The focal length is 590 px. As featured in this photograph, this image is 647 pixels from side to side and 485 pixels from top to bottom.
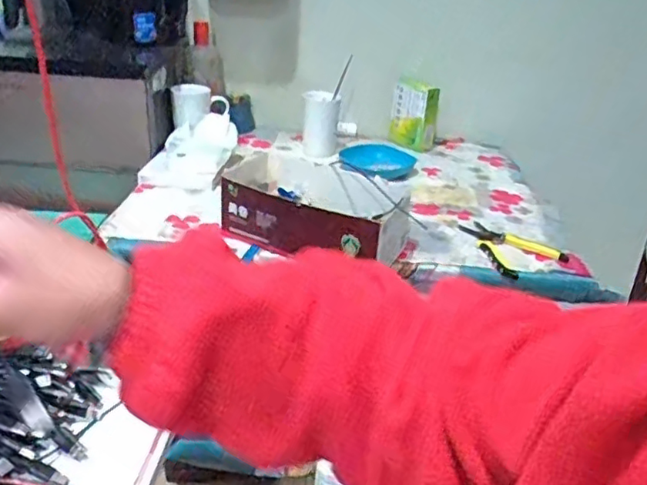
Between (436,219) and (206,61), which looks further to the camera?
(206,61)

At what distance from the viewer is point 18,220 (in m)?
0.32

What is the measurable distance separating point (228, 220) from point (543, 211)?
22.08 inches

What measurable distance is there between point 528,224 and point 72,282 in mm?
819

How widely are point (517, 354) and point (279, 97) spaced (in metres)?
1.02

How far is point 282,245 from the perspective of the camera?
838 mm

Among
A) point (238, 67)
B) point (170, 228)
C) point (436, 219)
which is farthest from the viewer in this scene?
point (238, 67)

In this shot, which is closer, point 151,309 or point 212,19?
point 151,309

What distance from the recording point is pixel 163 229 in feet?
2.90

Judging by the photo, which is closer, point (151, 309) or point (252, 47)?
point (151, 309)

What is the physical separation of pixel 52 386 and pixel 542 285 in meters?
0.64

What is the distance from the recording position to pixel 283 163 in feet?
3.02

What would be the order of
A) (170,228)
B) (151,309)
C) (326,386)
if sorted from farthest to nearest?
1. (170,228)
2. (326,386)
3. (151,309)

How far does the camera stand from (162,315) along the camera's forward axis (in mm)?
321

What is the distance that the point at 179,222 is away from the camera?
0.90m

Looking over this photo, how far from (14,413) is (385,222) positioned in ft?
1.71

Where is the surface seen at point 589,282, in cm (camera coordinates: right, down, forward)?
(38.7, 5.8, 83.9)

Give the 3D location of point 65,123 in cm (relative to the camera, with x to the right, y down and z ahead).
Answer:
(-43.7, -20.2, 101.8)

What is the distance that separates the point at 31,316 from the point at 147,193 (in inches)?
27.39

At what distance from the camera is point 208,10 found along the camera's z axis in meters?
1.16

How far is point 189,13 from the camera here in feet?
3.80

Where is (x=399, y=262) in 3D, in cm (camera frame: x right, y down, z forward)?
(11.0, 2.9, 84.5)

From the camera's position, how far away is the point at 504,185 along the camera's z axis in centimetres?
112.2
